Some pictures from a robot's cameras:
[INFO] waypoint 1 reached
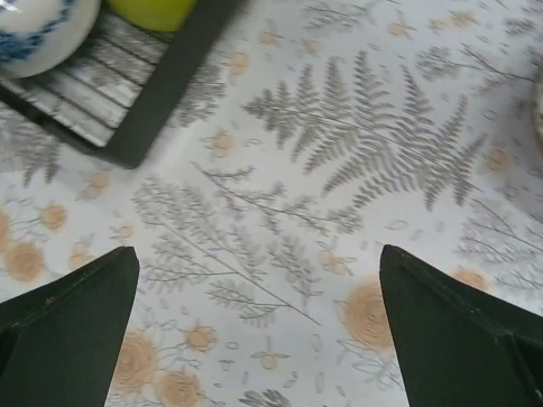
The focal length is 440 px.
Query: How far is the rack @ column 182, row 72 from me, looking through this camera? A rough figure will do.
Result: Approximately 268 millimeters
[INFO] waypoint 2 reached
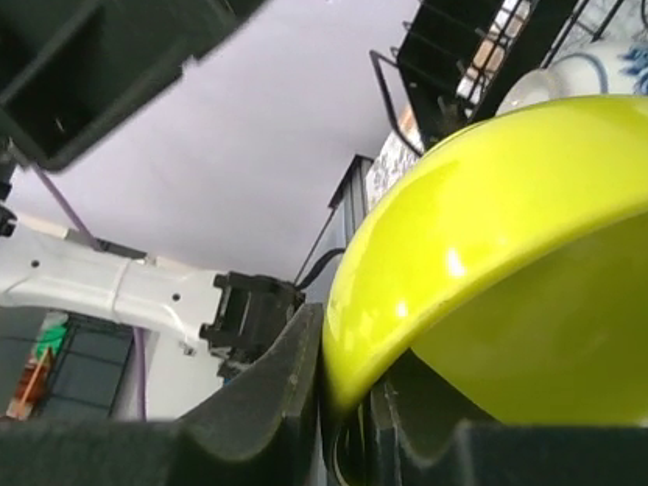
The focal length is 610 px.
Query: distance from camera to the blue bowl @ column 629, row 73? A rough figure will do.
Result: Approximately 240 millimeters
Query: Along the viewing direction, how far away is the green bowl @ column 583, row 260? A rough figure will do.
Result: Approximately 155 millimeters
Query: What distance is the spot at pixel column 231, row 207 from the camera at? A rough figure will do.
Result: Approximately 869 millimeters
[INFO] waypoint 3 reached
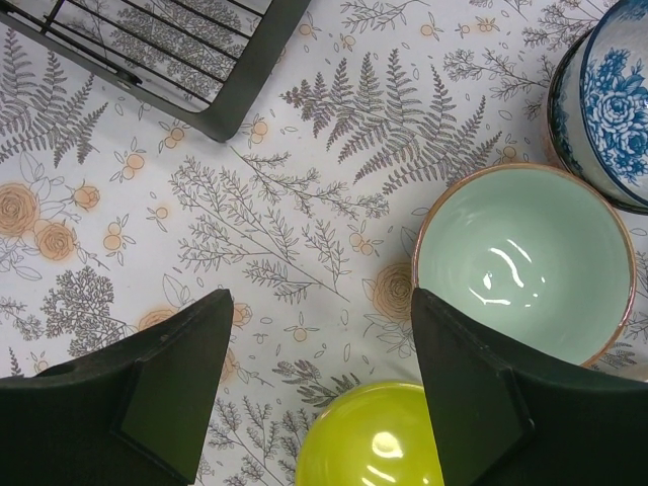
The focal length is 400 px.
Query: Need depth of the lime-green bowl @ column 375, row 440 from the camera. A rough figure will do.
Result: Approximately 250 millimeters
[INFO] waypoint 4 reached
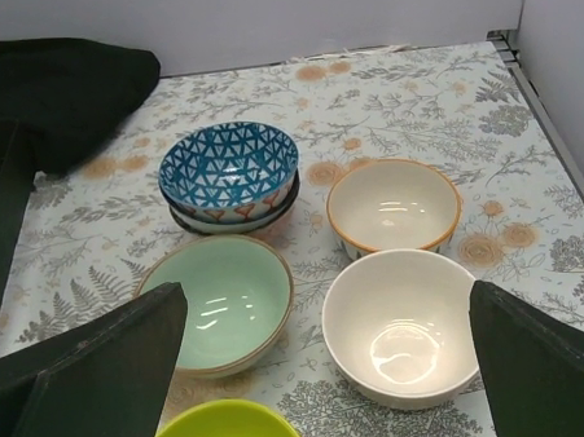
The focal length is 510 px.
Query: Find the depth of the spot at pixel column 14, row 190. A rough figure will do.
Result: Approximately 521 millimeters
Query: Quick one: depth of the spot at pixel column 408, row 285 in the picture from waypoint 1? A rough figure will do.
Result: Approximately 121 millimeters
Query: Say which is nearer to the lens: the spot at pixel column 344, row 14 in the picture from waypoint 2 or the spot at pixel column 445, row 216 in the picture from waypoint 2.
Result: The spot at pixel column 445, row 216 in the picture from waypoint 2
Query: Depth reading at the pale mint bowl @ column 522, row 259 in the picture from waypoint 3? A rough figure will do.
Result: Approximately 251 millimeters
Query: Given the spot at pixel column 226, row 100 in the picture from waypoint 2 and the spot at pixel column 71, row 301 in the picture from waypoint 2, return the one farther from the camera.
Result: The spot at pixel column 226, row 100 in the picture from waypoint 2
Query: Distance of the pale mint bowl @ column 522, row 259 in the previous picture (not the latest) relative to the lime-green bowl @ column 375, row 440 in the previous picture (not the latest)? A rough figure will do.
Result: Approximately 148 millimeters
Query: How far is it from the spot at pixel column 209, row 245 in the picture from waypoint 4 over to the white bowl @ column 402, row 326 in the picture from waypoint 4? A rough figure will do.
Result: Approximately 166 millimeters
